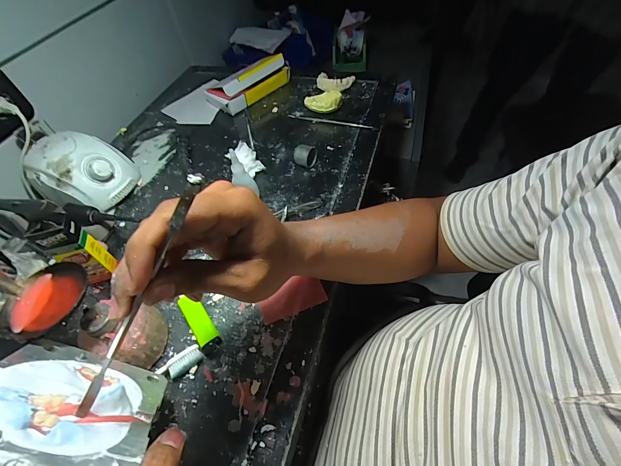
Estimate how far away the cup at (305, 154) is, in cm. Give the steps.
Edges: (293, 155), (317, 155)
Real size ≈ 3.8 cm
Size in pixels = 317 − 293 = 24 px
Focal length ≈ 310 px
Depth = focal length × real size / size in pixels = 310 × 3.8 / 24 = 49.1 cm
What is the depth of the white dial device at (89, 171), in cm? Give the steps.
Edges: (24, 171), (139, 171)
Real size ≈ 17.7 cm
Size in pixels = 139 − 24 = 115 px
Depth = focal length × real size / size in pixels = 310 × 17.7 / 115 = 47.7 cm
